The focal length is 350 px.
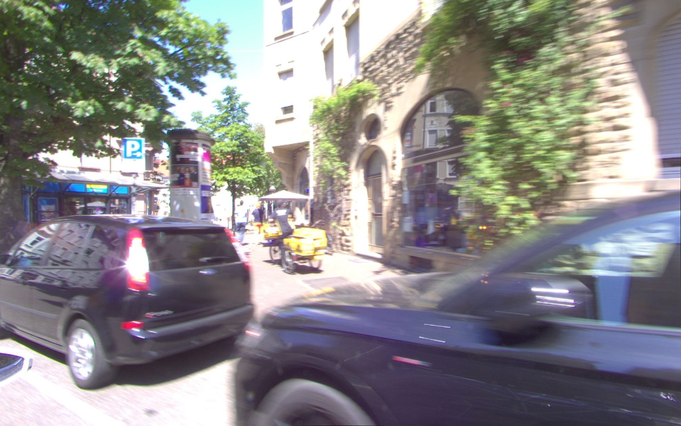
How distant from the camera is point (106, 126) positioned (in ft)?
25.9

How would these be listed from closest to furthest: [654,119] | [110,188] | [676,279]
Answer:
[676,279], [654,119], [110,188]

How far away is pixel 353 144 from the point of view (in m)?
11.2

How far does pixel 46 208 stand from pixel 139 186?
135 inches

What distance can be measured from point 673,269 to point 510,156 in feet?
9.92

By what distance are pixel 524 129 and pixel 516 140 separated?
0.45 metres

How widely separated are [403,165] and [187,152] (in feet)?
23.7

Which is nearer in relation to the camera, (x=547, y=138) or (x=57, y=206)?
(x=547, y=138)

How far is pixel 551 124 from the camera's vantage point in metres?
5.10

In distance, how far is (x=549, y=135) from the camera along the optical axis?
15.4 ft

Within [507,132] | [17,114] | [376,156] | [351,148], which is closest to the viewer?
[507,132]

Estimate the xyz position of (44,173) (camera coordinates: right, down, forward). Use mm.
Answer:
(-6448, -969, 7566)

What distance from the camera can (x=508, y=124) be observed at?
5.17 metres

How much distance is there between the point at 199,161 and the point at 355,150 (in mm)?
5241

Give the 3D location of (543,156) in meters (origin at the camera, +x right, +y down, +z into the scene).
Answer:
(2.80, -0.84, 4.80)

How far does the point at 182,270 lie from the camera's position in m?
3.42

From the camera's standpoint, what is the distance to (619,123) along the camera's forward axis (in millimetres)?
4473

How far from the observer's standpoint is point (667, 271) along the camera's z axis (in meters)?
2.16

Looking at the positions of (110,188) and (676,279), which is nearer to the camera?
(676,279)

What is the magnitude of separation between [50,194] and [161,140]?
9460 millimetres

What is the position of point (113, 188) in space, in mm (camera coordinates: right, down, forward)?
(-10462, -1356, 16022)

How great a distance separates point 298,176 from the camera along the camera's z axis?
16.9m

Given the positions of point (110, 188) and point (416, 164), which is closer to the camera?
point (416, 164)
